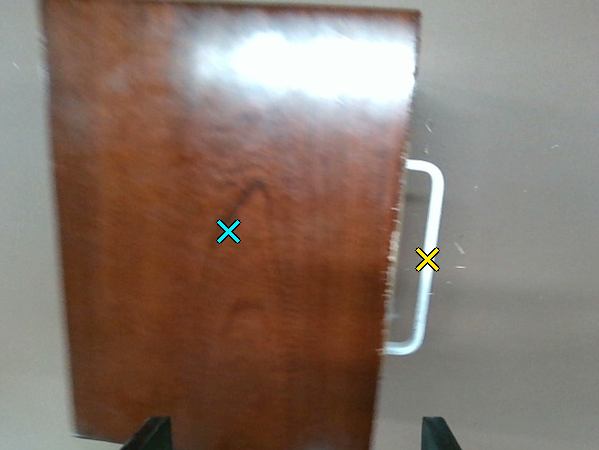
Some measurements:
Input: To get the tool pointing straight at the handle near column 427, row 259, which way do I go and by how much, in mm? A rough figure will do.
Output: 101 right; 51 up
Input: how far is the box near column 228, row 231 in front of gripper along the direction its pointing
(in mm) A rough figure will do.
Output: 151
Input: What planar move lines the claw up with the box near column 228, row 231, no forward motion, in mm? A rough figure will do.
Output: 59 left; 76 up
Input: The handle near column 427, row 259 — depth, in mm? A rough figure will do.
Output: 371
